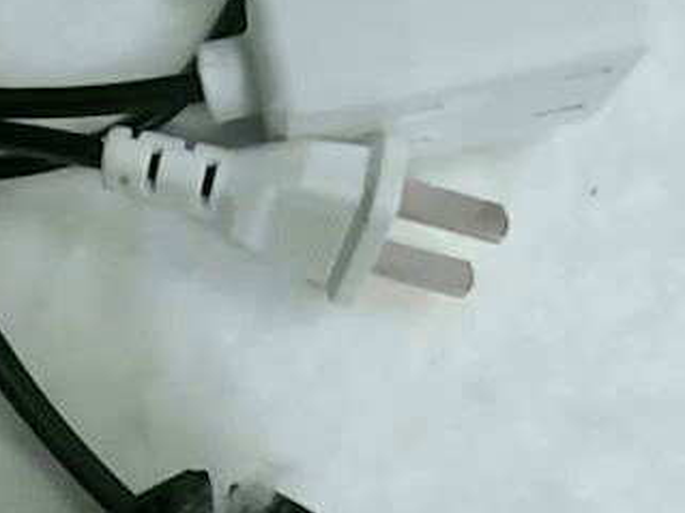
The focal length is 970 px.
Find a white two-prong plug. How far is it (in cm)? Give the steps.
Location: (314, 204)
Edge pixels: (301, 274), (307, 141)
Apparent size = sqrt((307 - 301)^2 + (274 - 141)^2) = 133 px
Physical size ≈ 1.8 cm
Distance from the camera = focal length * physical size / apparent size = 970 * 1.8 / 133 = 13.1 cm
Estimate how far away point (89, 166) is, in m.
0.14
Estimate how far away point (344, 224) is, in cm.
12.9
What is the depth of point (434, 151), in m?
0.14
